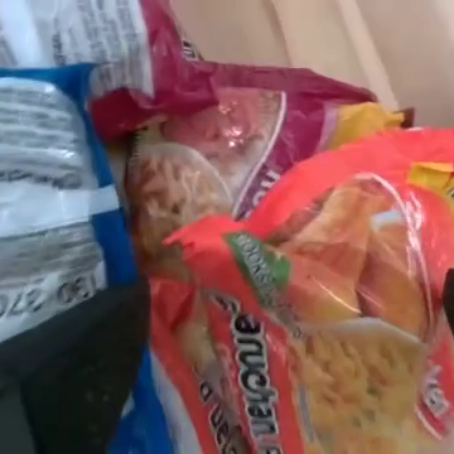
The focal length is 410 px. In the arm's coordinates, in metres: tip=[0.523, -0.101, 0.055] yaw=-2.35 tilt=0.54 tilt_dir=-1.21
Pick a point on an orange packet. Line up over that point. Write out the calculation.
Orange packet: at (323, 317)
Going straight down, the gripper lands at: (298, 298)
Gap right in the image: about 0.005 m
Gap up in the image: about -0.005 m
Image right, in the arm's axes = (cos(yaw), sin(yaw)) = (cos(-2.35), sin(-2.35)) = (-0.703, -0.711)
Image up, in the arm's axes = (-sin(yaw), cos(yaw)) = (0.711, -0.703)
Move = gap right * image right + gap up * image up = 0.005 * (-0.703, -0.711) + (-0.005) * (0.711, -0.703) = (-0.007, 0.000) m
New position = tip + move = (0.523, -0.101) + (-0.007, 0.000) = (0.516, -0.101) m
Length of the move = sqrt((-0.007)^2 + 0.000^2) = 0.007 m
Lined up to begin with (within 0.02 m)? 0.007 < 0.02, so yes
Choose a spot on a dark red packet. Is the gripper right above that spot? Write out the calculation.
Dark red packet: at (223, 126)
Going straight down, the gripper lands at: (298, 298)
Gap right in the image: about -0.017 m
Gap up in the image: about 0.055 m
Image right, in the arm's axes = (cos(yaw), sin(yaw)) = (cos(-2.35), sin(-2.35)) = (-0.703, -0.711)
Image up, in the arm's axes = (-sin(yaw), cos(yaw)) = (0.711, -0.703)
Move = gap right * image right + gap up * image up = -0.017 * (-0.703, -0.711) + 0.055 * (0.711, -0.703) = (0.051, -0.027) m
New position = tip + move = (0.523, -0.101) + (0.051, -0.027) = (0.574, -0.128) m
Length of the move = sqrt(0.051^2 + (-0.027)^2) = 0.058 m
Lined up (within 0.02 m)? 0.058 >= 0.02, so no
